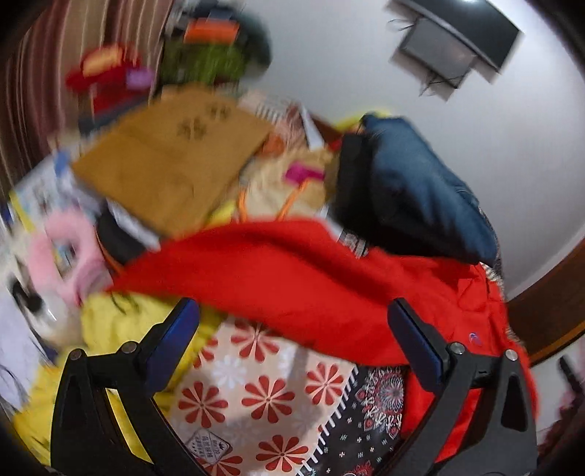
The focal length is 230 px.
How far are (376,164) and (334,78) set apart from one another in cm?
121.4

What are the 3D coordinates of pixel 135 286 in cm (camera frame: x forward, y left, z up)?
(16.3, 14.3, -4.6)

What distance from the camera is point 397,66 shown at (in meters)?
0.89

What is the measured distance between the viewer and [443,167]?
0.33 meters

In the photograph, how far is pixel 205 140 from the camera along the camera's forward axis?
446 mm

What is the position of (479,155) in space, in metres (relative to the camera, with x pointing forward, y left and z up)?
(0.989, -1.176, 0.511)

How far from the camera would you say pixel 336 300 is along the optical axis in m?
0.19

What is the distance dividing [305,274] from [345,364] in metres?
0.09

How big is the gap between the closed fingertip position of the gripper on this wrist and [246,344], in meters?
0.07

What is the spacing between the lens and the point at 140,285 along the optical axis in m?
0.16

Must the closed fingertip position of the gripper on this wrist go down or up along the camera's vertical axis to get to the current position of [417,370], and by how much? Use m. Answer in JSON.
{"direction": "down", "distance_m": 0.023}

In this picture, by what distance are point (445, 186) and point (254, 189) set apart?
0.30 metres

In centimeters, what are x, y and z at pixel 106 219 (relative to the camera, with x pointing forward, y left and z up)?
(27.5, 30.8, 2.7)

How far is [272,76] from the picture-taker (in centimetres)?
119.3

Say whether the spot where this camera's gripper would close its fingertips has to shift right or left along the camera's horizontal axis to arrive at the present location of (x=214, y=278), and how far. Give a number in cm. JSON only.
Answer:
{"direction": "left", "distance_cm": 6.4}

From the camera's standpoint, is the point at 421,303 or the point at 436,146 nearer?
the point at 421,303

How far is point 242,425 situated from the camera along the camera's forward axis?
0.392ft

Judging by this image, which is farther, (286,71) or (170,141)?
(286,71)

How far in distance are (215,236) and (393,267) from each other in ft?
0.63

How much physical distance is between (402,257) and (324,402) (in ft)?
0.69

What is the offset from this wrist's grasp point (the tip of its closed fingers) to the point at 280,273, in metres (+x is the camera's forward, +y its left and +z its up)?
(0.062, 0.010, 0.003)

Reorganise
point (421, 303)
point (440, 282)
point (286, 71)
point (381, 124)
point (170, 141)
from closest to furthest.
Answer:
point (421, 303)
point (440, 282)
point (381, 124)
point (170, 141)
point (286, 71)

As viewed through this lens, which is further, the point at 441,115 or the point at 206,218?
the point at 441,115

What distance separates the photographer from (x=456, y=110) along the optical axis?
898 mm

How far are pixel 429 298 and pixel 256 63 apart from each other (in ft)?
5.14

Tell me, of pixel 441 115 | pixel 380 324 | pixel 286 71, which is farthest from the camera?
pixel 286 71

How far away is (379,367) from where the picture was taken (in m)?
0.19
